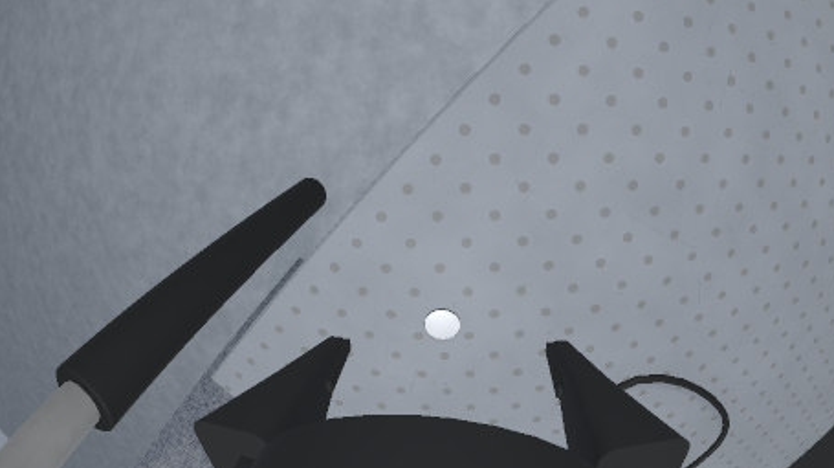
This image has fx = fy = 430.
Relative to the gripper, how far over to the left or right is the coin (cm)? left by 1.1
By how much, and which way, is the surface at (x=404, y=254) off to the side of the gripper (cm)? left by 3.3
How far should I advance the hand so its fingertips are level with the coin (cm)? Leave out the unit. 10.8
